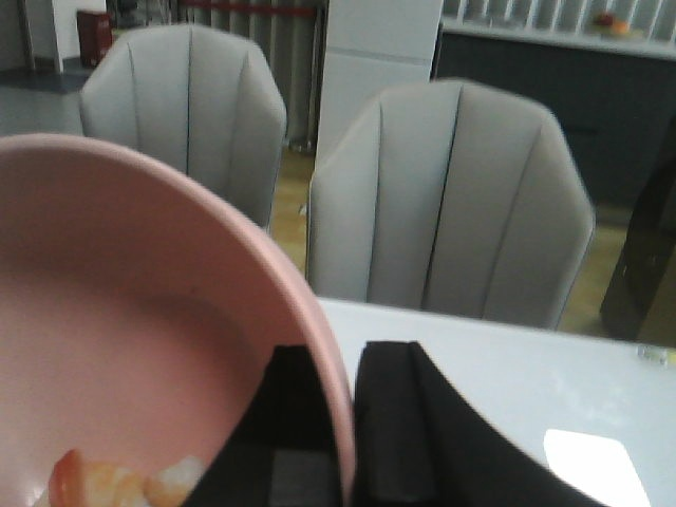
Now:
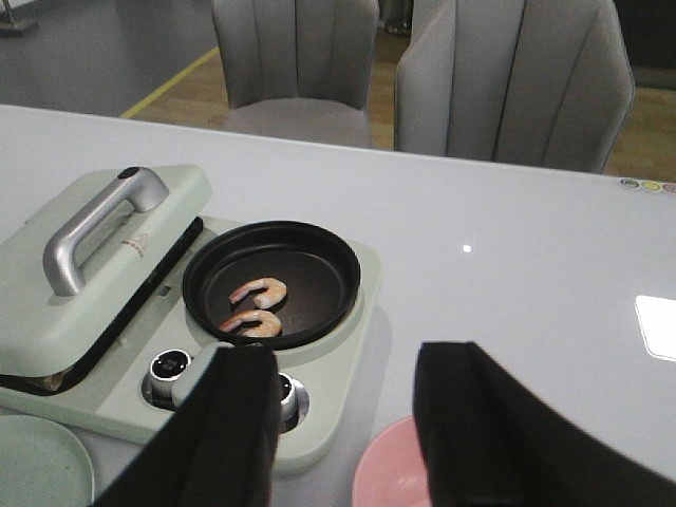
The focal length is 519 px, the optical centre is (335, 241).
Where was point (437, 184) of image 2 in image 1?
hidden
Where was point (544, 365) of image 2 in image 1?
out of view
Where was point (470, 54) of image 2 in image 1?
[397, 170]
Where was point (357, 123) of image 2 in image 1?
hidden
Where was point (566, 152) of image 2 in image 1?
[514, 290]
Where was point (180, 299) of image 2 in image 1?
out of view
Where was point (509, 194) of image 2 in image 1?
[497, 375]
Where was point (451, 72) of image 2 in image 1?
[375, 190]
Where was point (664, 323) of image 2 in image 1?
out of view
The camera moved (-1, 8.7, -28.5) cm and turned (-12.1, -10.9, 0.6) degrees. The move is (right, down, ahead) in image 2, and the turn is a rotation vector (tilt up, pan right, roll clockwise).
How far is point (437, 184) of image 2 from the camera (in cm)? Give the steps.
Same point in image 1: hidden, so can't triangulate
Depth by eye ≈ 75.7 cm
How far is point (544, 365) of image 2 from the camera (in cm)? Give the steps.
Same point in image 1: out of view, so can't triangulate
Depth by eye ≈ 50.1 cm
